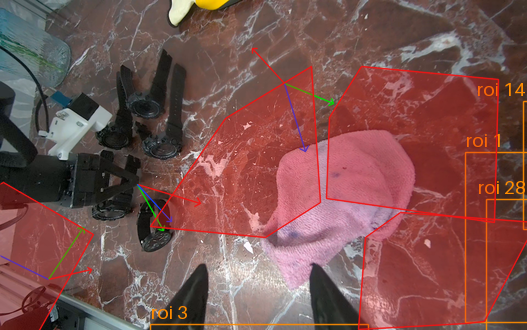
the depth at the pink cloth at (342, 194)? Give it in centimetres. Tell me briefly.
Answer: 18.1 centimetres from the camera.
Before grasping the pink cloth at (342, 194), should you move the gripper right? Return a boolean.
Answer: true
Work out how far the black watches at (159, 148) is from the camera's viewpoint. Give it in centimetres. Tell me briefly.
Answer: 28.8 centimetres from the camera.
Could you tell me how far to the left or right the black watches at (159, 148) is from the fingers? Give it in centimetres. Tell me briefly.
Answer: My estimate is 15.5 centimetres left.
